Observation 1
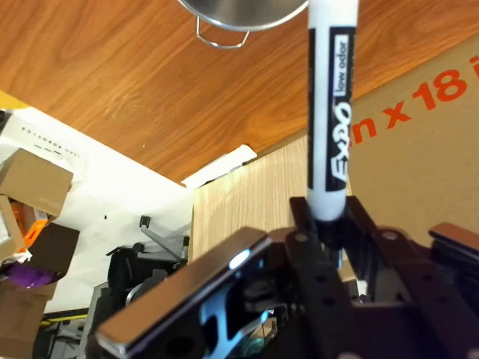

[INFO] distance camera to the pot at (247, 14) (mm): 237
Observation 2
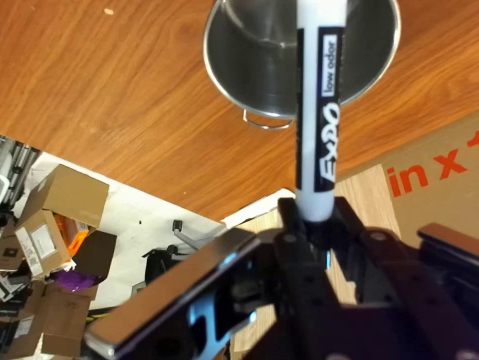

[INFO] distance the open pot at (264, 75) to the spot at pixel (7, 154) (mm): 1415
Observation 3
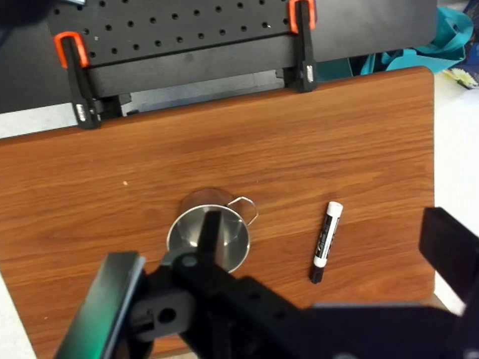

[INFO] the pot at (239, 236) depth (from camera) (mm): 473
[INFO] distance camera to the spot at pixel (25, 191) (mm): 471
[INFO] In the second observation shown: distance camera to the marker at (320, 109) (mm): 132
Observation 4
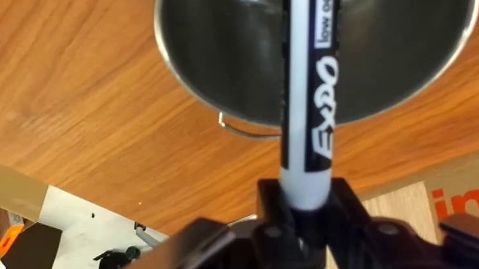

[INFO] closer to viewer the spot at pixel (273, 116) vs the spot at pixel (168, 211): spot at pixel (273, 116)
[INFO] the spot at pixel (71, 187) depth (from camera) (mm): 383
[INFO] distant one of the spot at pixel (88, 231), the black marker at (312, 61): spot at pixel (88, 231)
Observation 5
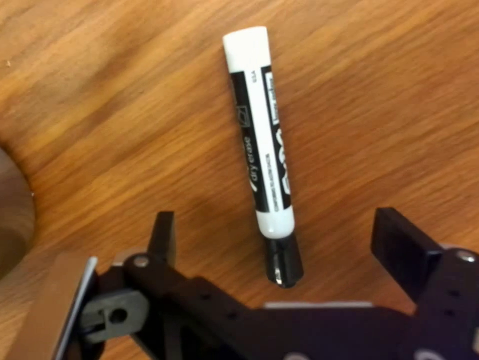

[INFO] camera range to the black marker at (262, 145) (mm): 170
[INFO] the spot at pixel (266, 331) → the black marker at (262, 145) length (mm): 103
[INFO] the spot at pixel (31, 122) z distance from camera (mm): 176
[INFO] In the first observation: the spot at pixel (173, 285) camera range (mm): 105
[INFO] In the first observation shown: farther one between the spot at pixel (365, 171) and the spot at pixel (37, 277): spot at pixel (37, 277)
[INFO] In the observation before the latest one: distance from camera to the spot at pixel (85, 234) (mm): 2242
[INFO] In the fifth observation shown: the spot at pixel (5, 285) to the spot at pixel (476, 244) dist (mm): 257
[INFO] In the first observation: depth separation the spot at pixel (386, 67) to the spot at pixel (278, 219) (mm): 71
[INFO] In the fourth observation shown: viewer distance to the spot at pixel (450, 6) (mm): 151
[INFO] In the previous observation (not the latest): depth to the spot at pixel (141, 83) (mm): 281
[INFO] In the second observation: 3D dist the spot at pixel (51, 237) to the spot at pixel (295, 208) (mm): 1489
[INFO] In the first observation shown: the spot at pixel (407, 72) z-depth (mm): 335
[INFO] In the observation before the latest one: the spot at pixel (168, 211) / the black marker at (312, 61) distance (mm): 297
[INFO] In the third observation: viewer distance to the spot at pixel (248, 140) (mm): 465
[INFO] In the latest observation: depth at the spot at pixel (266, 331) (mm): 79
